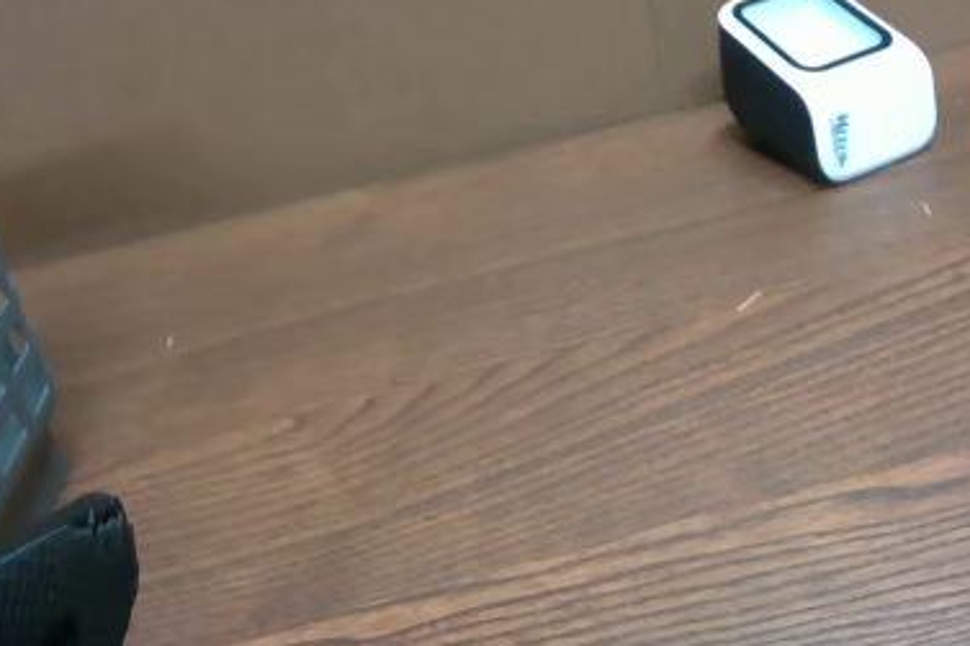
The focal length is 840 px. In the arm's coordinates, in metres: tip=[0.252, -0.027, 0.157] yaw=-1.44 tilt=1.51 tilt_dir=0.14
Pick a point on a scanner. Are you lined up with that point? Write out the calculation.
Scanner: pixel (832, 75)
Spot straight below the gripper: below the picture
Gap right in the picture ~ 0.140 m
Gap up in the picture ~ 0.397 m
Picture right, in the arm's axes = (cos(yaw), sin(yaw)) = (cos(-1.44), sin(-1.44)) = (0.130, -0.991)
Picture up, in the arm's axes = (-sin(yaw), cos(yaw)) = (0.991, 0.130)
Move = gap right * picture right + gap up * picture up = 0.140 * (0.130, -0.991) + 0.397 * (0.991, 0.130) = (0.412, -0.087) m
New position = tip + move = (0.252, -0.027) + (0.412, -0.087) = (0.664, -0.114) m
Length of the move = sqrt(0.412**2 + (-0.087)**2) = 0.421 m
Lined up (within 0.02 m)? 0.421 >= 0.02, so no
